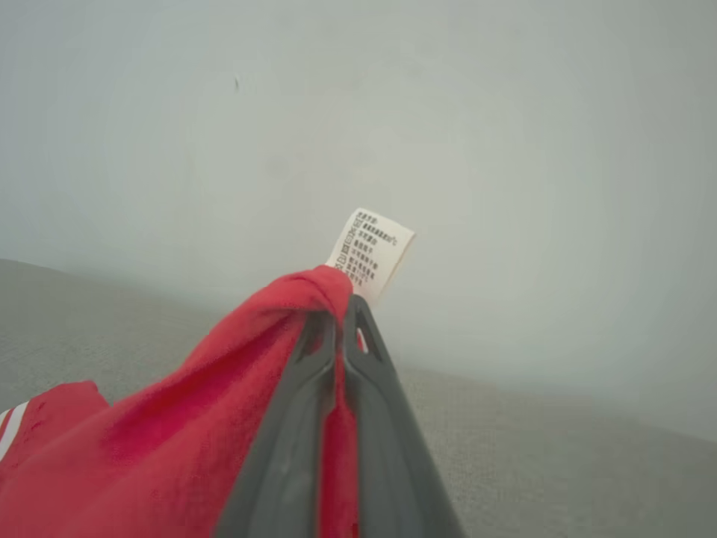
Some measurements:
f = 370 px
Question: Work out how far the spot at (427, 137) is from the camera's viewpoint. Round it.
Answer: 42 centimeters

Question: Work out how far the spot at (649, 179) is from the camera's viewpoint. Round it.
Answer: 37 centimeters

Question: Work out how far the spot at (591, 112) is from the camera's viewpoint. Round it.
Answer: 37 centimeters

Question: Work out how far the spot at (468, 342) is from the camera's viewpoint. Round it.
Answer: 48 centimeters

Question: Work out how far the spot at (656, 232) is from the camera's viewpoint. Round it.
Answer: 38 centimeters

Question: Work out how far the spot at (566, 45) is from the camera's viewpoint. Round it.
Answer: 36 centimeters

